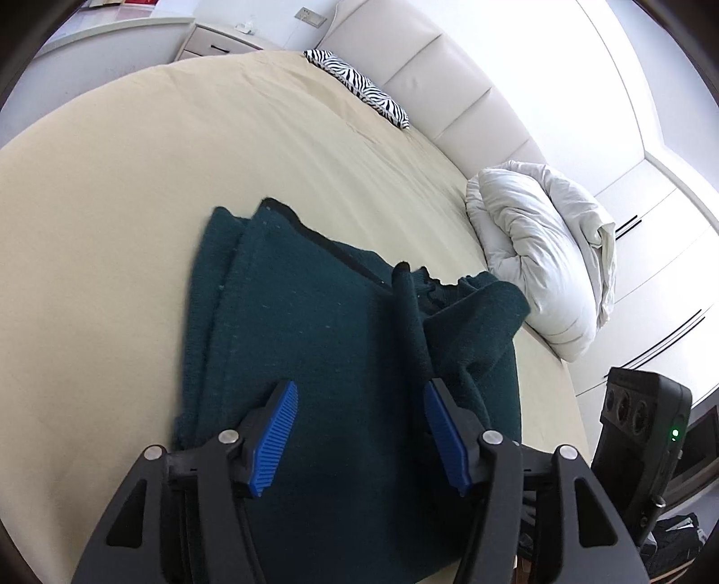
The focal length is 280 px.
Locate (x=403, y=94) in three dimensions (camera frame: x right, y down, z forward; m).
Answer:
(0.240, -1.174, 1.139)

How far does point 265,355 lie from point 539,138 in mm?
2129

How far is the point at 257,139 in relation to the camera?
244mm

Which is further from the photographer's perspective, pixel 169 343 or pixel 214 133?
pixel 214 133

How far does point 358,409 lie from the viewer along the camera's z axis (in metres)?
0.15

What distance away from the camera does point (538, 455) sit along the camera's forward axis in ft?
0.21

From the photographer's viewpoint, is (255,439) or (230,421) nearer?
(255,439)

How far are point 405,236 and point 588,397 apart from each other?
1.95m

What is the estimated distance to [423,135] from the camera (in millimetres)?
1299

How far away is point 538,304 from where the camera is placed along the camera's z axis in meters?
0.56

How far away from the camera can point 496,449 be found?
0.07 m

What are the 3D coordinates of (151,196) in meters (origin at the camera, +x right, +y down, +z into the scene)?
(-0.137, -0.075, 0.131)

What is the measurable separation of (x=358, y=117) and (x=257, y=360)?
0.67 metres

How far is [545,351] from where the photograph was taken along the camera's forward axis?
2.237 feet

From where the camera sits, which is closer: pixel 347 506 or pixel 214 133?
pixel 347 506

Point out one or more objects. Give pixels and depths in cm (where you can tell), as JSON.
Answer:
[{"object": "padded headboard", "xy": [449, 81]}, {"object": "sweater", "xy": [314, 337], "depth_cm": 15.7}, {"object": "white pillow", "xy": [539, 256], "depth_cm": 54.5}, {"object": "beige bed", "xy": [112, 224]}, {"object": "zebra-striped pillow", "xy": [359, 85], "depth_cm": 88.5}]

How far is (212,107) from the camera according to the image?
8.68 inches

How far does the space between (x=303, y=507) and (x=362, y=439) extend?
0.171ft
